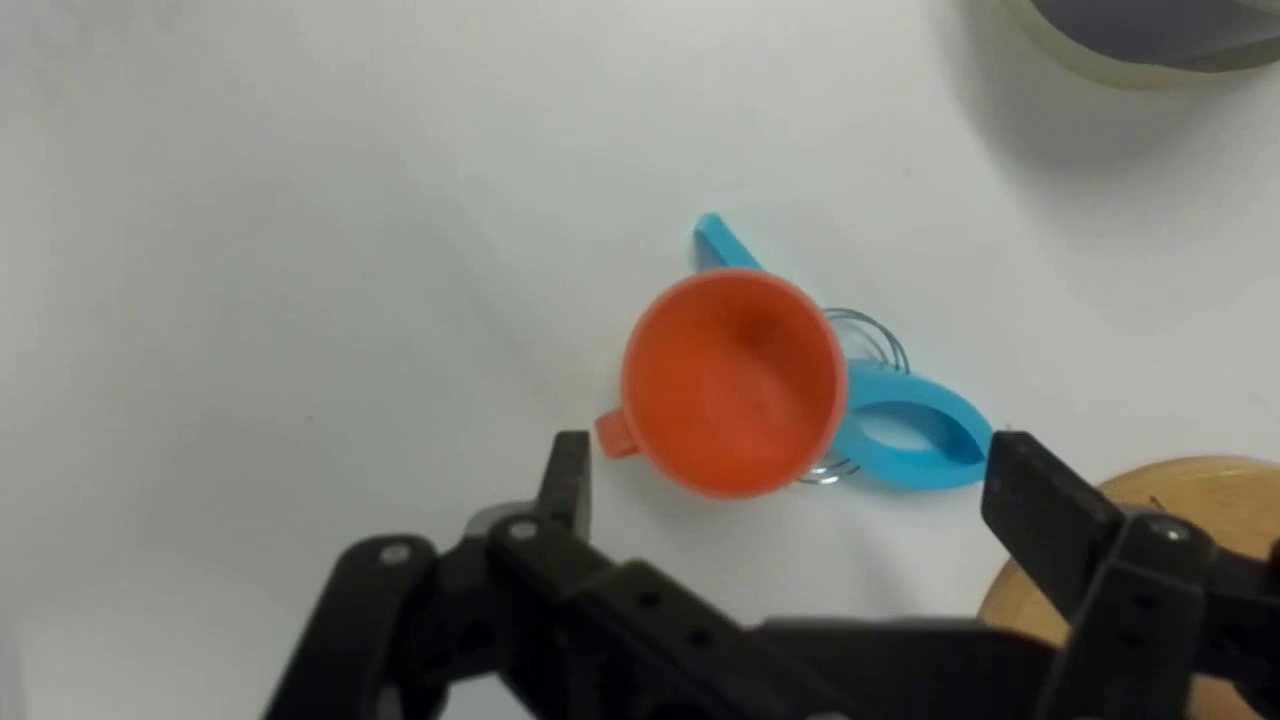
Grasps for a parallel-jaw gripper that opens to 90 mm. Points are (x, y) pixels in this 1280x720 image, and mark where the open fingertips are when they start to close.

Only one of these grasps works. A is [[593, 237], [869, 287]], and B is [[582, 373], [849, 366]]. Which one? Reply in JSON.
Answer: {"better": "B", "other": "slips"}

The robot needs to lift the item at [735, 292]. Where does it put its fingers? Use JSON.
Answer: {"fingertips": [[613, 445], [825, 284]]}

